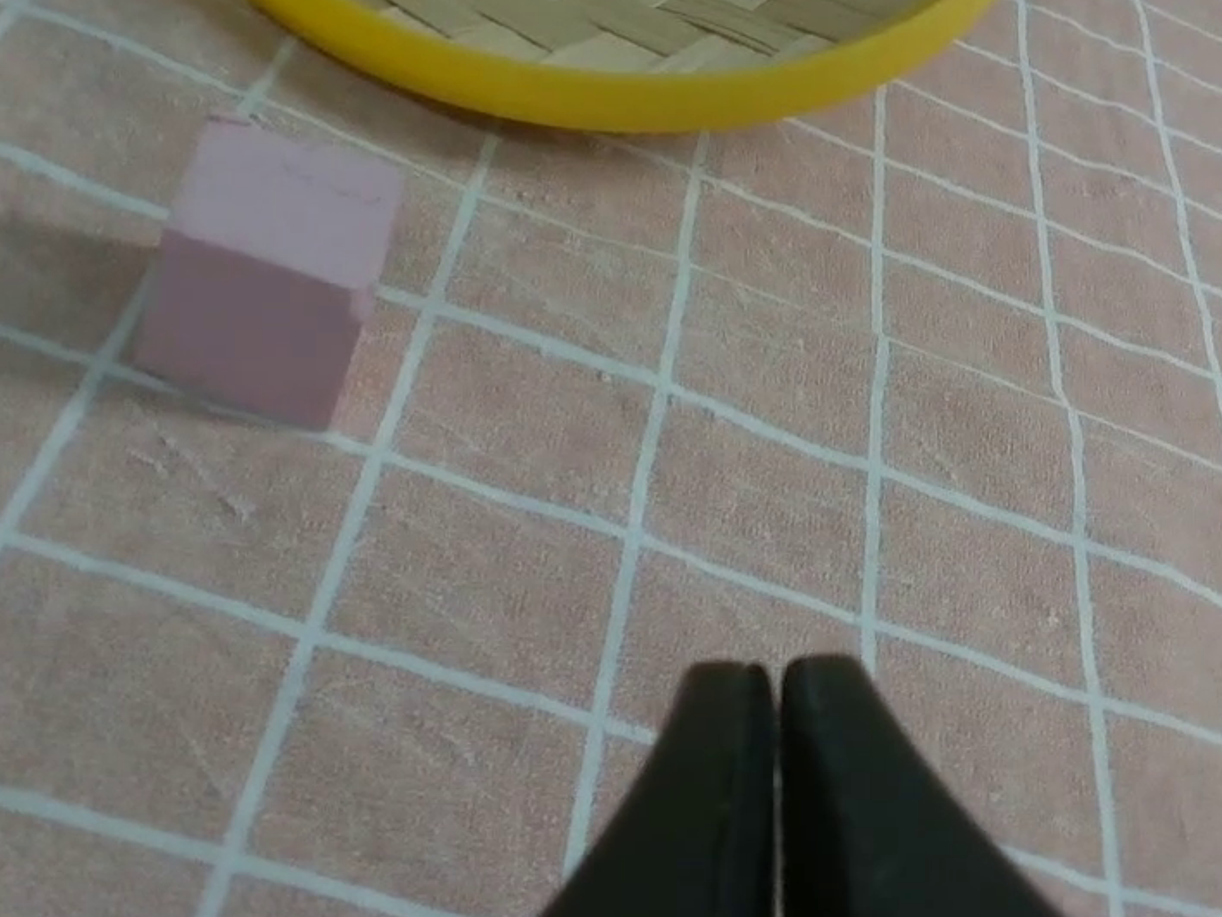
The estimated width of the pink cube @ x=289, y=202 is 3.4cm.
